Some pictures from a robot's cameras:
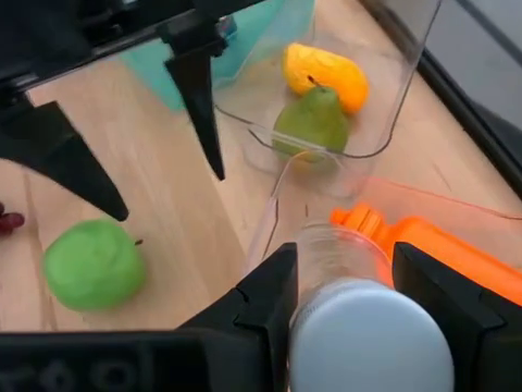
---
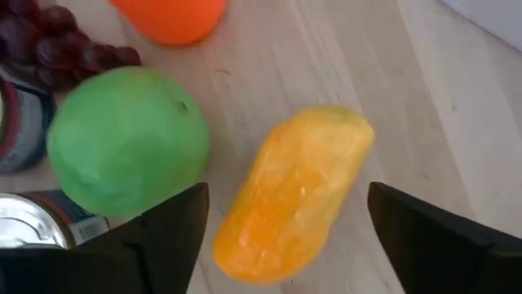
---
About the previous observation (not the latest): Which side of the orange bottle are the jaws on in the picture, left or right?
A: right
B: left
B

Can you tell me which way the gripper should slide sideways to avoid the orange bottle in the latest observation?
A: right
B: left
A

